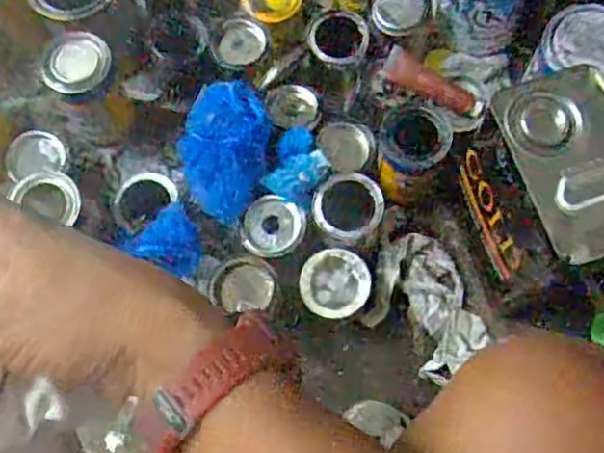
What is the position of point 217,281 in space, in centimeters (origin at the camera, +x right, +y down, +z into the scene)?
(-8.7, 5.7, 70.2)

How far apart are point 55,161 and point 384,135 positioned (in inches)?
14.50

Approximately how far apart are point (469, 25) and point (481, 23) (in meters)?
0.014

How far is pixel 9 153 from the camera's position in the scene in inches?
29.99

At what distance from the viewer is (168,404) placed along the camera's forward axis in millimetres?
285

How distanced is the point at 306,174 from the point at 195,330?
428 mm

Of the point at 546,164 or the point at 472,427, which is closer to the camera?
the point at 472,427

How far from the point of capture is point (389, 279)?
2.501ft

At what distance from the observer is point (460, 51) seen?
80.1cm

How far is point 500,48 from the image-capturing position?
2.640 feet

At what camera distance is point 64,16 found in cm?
75.2

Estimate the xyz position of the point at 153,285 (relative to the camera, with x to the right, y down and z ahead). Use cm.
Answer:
(-6.6, 2.6, 30.4)

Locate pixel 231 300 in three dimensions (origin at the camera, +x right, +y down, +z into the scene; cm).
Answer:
(-7.2, 7.5, 69.8)

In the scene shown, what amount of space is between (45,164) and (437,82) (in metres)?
0.446

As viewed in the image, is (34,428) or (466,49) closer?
(34,428)

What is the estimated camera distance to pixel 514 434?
322mm

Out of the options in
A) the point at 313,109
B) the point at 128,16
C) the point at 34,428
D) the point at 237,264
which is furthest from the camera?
the point at 128,16

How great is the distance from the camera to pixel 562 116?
22.85 inches

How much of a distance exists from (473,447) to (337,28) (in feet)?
2.002

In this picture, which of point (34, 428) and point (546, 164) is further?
point (546, 164)

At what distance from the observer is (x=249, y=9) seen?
807 millimetres

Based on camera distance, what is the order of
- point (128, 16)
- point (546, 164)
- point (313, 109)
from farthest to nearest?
point (128, 16) → point (313, 109) → point (546, 164)

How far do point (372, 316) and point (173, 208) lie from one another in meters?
0.250
